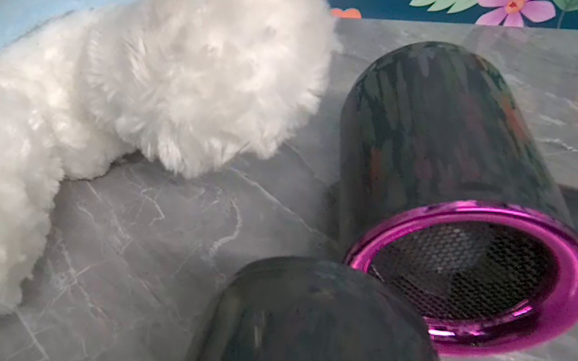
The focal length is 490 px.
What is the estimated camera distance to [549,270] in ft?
0.61

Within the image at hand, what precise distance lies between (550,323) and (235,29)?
14.4 centimetres

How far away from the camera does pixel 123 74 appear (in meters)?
0.15

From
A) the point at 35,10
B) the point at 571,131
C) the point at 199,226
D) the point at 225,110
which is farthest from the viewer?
the point at 571,131

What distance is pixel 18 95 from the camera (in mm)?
181

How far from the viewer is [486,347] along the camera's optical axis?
205 millimetres

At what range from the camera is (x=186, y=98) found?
0.14 meters

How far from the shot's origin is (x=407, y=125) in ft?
0.68

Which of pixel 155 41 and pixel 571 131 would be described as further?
pixel 571 131

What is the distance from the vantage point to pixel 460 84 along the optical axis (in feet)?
0.73

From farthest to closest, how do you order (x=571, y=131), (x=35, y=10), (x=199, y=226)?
(x=571, y=131)
(x=199, y=226)
(x=35, y=10)

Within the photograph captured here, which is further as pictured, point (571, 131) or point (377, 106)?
point (571, 131)

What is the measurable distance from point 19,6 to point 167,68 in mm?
111

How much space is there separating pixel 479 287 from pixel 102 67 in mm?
157

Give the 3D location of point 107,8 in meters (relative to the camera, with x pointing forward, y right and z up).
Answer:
(0.200, -0.080, 0.071)

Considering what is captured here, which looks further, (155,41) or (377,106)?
(377,106)

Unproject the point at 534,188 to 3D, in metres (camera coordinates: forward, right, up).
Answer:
(0.182, 0.074, -0.003)

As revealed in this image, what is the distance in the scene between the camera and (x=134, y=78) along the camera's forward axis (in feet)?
0.49

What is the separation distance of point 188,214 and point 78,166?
59 mm

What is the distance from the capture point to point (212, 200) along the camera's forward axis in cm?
24.8

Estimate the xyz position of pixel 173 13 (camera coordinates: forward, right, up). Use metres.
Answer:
(0.140, -0.035, 0.047)

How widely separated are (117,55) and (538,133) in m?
0.27

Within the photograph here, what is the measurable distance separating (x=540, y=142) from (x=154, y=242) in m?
0.23
